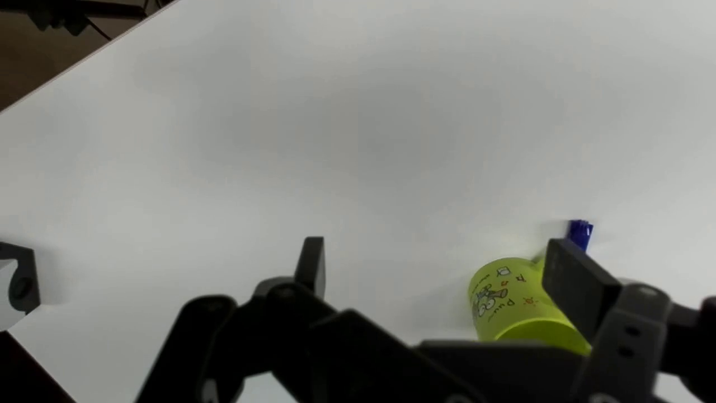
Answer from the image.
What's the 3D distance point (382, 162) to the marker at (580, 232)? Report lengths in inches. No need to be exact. 8 in
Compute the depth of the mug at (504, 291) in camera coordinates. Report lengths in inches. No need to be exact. 15 in
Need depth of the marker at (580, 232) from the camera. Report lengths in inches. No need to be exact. 15 in
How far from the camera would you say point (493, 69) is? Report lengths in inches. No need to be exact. 14 in
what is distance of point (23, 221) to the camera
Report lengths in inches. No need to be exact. 18 in
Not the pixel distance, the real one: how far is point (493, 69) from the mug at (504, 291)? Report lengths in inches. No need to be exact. 8 in
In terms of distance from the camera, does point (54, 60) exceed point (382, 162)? Yes
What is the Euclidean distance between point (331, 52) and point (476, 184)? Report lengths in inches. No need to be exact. 7 in
